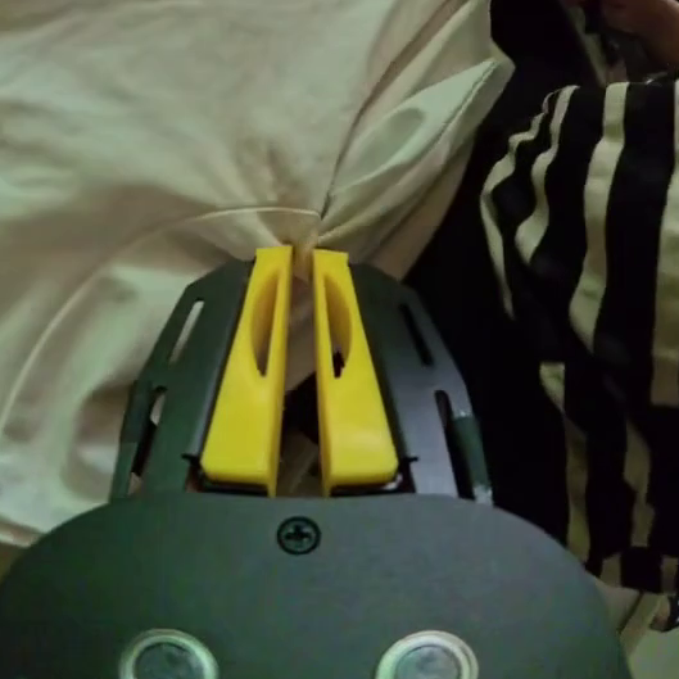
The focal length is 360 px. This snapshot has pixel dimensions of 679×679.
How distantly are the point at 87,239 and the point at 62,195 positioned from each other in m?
0.02

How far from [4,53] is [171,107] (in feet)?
0.21

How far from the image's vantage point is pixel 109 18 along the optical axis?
0.07 metres

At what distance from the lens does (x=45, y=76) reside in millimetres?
68

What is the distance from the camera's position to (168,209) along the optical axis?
4.00 inches

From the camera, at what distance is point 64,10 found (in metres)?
0.06

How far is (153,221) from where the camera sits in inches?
3.96

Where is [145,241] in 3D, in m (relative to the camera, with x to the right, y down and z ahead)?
(-0.062, -0.029, 0.101)

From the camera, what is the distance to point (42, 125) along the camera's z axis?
2.84 inches

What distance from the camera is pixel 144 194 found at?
9.4cm

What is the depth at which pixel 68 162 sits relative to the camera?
80mm

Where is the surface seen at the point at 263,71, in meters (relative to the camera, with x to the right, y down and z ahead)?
(-0.028, -0.104, 0.112)

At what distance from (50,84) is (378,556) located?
149 millimetres

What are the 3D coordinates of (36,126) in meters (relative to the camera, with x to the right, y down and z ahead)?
(-0.093, -0.060, 0.071)

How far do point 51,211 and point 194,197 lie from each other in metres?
0.05

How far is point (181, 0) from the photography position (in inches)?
3.37

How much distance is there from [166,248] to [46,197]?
4.2 centimetres
